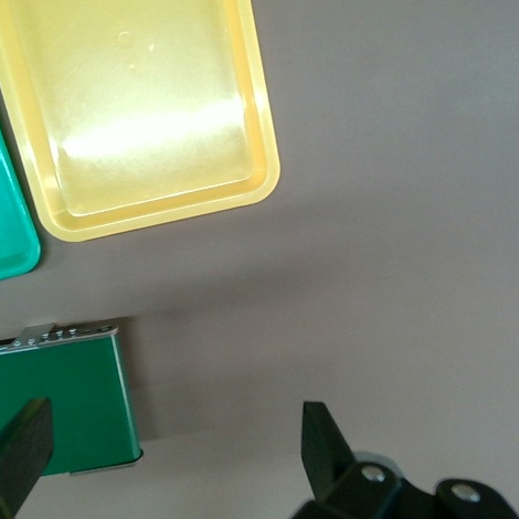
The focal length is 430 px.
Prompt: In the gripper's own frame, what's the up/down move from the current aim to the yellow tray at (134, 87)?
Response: Target offset 21 cm up.

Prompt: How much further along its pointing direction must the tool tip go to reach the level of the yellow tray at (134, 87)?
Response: 32 cm forward.

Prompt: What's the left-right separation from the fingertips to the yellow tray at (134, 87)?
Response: It's 7 cm to the left.

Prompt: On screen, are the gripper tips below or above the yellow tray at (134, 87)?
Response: The gripper tips appear below the yellow tray at (134, 87) in the frame.

